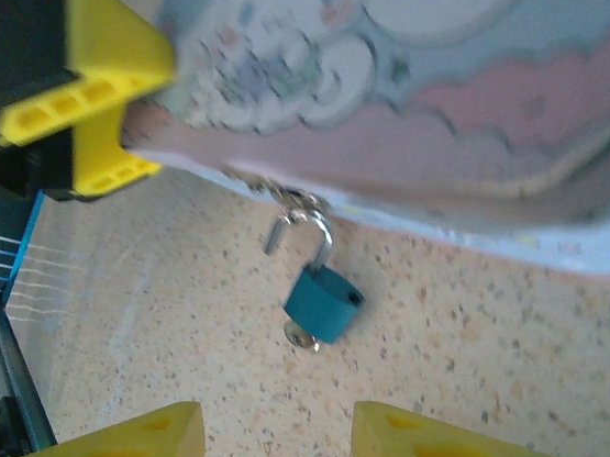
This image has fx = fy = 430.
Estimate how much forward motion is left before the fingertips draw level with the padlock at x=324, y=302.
Counting only the direction the gripper points, the padlock at x=324, y=302 is ahead of the jaw tips by 60mm.
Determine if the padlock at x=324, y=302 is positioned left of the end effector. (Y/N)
N
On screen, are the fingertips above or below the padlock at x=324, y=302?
The fingertips appear below the padlock at x=324, y=302 in the camera image.
